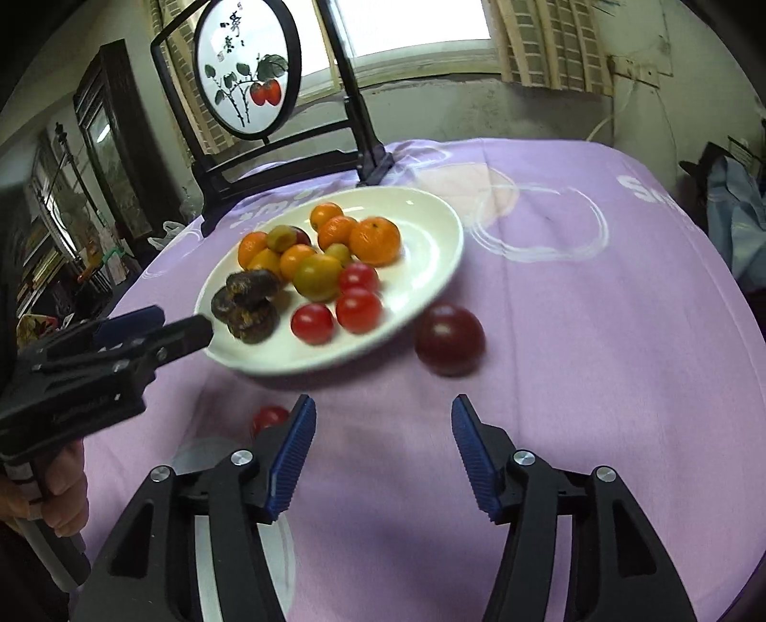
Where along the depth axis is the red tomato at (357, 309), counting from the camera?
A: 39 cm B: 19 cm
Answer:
B
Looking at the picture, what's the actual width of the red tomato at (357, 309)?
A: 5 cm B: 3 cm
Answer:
B
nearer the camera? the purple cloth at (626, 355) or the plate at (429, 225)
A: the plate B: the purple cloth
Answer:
B
